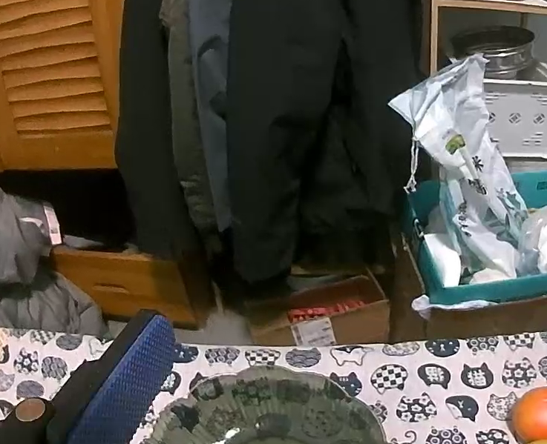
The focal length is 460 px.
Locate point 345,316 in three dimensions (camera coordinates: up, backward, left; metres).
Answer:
(-0.182, -0.848, -0.133)

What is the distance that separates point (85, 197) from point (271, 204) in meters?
0.592

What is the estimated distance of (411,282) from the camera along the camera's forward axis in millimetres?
723

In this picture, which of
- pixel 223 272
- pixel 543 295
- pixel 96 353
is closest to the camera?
pixel 96 353

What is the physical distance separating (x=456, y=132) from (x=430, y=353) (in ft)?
1.025

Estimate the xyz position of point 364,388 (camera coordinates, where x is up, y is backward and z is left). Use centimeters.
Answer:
(-18.4, -47.1, -9.3)

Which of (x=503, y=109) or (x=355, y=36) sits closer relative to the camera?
(x=355, y=36)

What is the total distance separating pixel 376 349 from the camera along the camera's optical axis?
0.506 meters

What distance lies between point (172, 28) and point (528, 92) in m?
0.645

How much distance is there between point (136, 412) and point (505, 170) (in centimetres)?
79.6

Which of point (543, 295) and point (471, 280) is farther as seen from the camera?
point (471, 280)

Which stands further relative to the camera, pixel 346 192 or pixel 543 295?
pixel 346 192

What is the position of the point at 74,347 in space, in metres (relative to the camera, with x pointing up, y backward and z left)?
(-0.165, -0.544, 0.265)

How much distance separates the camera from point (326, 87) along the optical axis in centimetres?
61.1

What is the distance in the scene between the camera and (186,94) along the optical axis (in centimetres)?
62.6

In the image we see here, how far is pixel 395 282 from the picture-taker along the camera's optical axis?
0.839 m

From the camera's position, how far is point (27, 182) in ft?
3.250

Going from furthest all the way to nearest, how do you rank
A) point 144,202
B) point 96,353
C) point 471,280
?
point 144,202 → point 471,280 → point 96,353

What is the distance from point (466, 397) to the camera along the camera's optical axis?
438 mm

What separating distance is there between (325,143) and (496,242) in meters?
0.322

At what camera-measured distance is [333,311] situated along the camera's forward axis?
88.0cm

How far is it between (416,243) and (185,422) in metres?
0.447

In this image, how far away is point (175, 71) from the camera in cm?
61.4
